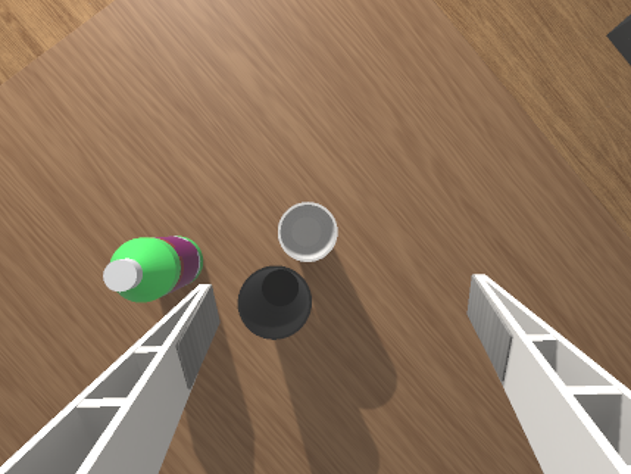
Q: Please tell me the depth of the cup at (308, 231) as seen from the camera.
A: roughly 509 millimeters
Q: Which of the two, the spot at (47, 9) or the spot at (52, 183), is further from the camera?
A: the spot at (47, 9)
Q: Ranking the spot at (334, 289) and the bottle at (153, 267) by distance from the camera, which comes out farther?
A: the spot at (334, 289)
